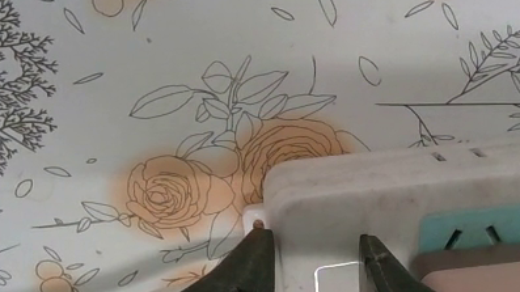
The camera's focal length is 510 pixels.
How far is the long white socket strip from where the picture was taken, in m? Leave out the unit. Answer: 0.145
